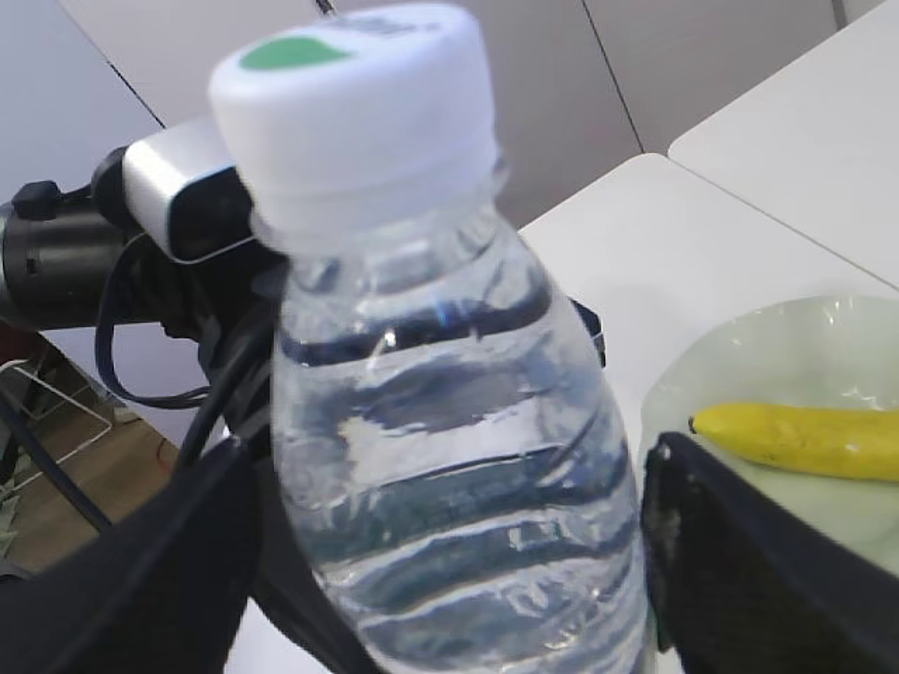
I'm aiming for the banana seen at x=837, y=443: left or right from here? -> Right
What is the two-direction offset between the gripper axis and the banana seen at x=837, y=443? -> 24.3 cm right; 17.6 cm down
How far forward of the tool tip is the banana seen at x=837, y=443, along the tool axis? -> 24.6 cm
